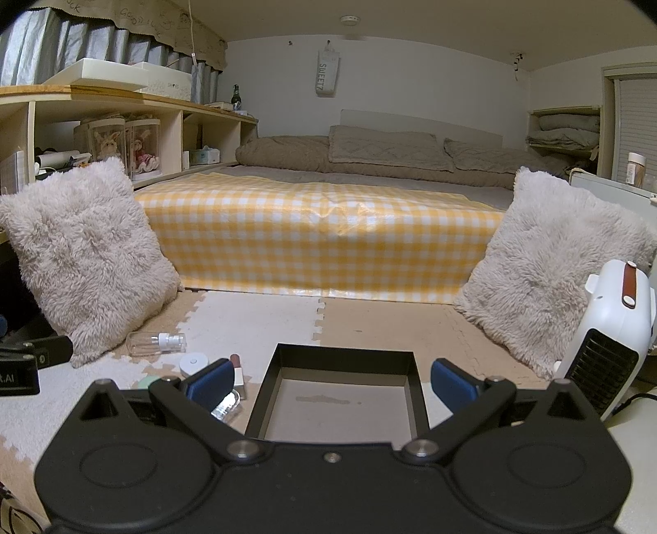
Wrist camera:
what is distance of the spot at (227,44) to the camera
Give it in centimeters.
153 cm
For this image, is the camera closer to the spot at (355,343) or not, when compared with the spot at (499,61)? True or false?
true
Tell me how far into the scene the spot at (493,139) sits, measured from the camera. Give it in centimeters.
178 cm
distance camera the spot at (562,153)
Give it in centimeters.
151 cm
Please report the distance between the lens and the spot at (80,218). Give it in centimeters.
40 cm
